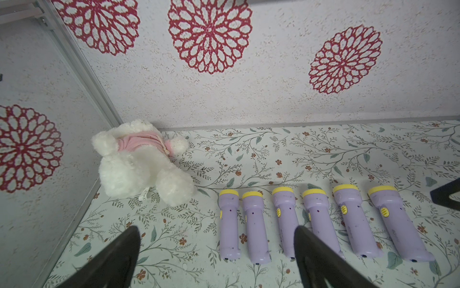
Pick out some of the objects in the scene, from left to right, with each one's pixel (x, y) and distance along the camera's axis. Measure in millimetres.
- white plush toy: [183, 177], 329 mm
- purple flashlight: [228, 200], 343 mm
- purple flashlight: [253, 205], 331 mm
- purple flashlight: [284, 198], 335 mm
- purple flashlight: [316, 202], 327 mm
- purple flashlight: [363, 243], 284 mm
- purple flashlight: [407, 242], 290 mm

